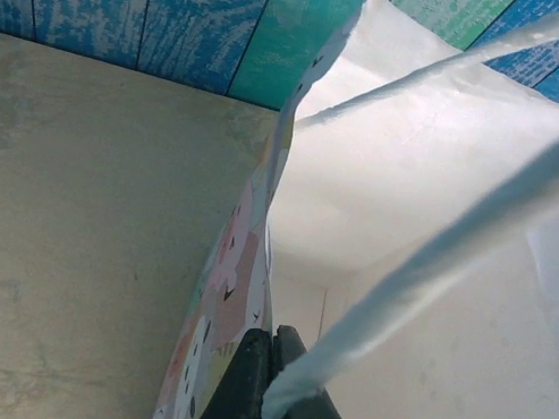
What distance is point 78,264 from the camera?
328 millimetres

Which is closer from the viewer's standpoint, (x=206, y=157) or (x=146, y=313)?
(x=146, y=313)

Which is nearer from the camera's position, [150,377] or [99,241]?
[150,377]

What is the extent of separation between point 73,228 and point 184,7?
0.685ft

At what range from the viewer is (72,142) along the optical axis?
14.35 inches

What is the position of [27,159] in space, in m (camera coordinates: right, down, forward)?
(-0.201, -0.040, 0.344)

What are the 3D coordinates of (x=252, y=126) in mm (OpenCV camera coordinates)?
(-28, -84, 443)

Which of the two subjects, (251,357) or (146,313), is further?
(146,313)

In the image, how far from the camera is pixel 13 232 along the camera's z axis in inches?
12.57

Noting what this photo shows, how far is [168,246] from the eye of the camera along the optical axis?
360mm

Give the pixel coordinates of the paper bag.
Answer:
(413, 210)

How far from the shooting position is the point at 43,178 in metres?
0.343

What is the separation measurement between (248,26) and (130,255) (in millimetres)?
225

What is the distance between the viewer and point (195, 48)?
416 mm

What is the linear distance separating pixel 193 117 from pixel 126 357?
8.74 inches

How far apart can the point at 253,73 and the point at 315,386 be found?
410 millimetres

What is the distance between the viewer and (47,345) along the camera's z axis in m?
0.300

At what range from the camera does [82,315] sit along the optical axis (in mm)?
316
